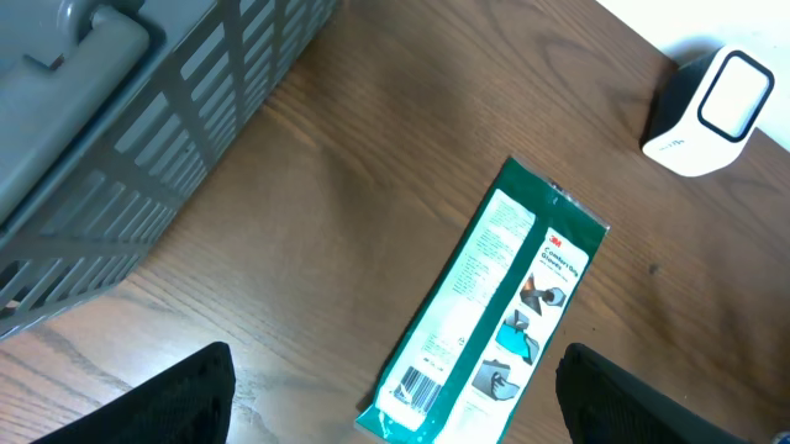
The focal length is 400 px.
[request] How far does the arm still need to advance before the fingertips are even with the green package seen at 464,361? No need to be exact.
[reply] 21 cm
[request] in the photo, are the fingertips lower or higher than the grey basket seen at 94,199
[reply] lower
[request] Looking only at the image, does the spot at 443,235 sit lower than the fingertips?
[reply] no
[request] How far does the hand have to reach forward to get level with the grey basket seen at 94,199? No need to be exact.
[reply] 6 cm
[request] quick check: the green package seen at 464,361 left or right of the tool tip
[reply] right
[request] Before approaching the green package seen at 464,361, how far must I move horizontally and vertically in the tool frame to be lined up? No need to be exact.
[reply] right: 6 cm and down: 21 cm
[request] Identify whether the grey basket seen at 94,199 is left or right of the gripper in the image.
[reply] left
